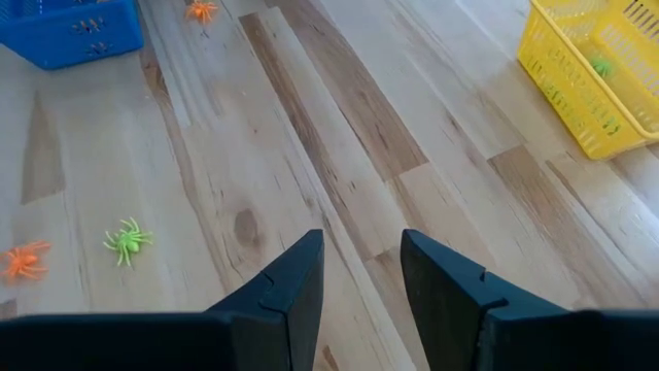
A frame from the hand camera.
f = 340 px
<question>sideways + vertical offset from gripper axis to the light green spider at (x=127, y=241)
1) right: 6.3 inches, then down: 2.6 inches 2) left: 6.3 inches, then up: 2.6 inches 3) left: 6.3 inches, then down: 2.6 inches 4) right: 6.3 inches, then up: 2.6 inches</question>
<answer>3</answer>
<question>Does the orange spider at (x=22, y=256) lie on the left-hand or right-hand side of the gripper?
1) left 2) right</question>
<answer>1</answer>
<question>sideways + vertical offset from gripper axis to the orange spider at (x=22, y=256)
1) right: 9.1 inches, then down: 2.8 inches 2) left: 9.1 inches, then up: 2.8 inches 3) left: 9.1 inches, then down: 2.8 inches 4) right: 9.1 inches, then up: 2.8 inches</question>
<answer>3</answer>
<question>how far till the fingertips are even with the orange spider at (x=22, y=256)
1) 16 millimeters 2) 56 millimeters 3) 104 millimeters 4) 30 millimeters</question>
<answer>3</answer>
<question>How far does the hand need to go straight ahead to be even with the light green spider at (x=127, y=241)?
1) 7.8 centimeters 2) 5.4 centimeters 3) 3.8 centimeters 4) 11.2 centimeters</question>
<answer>4</answer>
